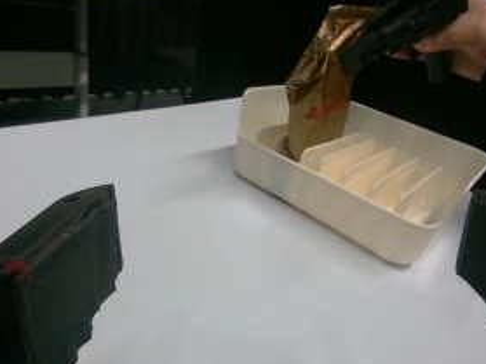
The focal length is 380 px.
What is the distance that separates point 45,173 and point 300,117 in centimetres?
24.9

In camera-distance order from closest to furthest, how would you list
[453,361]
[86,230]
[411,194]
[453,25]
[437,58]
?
[86,230] < [453,361] < [411,194] < [453,25] < [437,58]

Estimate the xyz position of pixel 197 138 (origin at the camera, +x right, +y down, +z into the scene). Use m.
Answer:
(-0.059, -0.057, 0.499)

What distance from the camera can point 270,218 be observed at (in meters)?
0.360

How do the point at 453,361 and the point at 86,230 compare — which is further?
the point at 453,361

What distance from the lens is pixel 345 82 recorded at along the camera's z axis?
37.7 cm

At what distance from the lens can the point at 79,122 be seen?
47.5cm

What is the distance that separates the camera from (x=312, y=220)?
0.371 m

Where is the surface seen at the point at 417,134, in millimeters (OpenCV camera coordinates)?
(189, -51, 405)

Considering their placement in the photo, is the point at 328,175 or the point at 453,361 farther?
the point at 328,175

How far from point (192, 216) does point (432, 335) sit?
21.3cm

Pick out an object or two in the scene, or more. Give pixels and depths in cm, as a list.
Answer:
- gold foil bag (319,87): 36.0 cm

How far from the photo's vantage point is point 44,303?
0.208 ft

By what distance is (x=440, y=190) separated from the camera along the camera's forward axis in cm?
38.7

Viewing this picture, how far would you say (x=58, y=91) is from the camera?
7.126ft

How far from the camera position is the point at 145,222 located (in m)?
0.321

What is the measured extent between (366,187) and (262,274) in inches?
6.23

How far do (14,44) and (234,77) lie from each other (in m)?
1.060
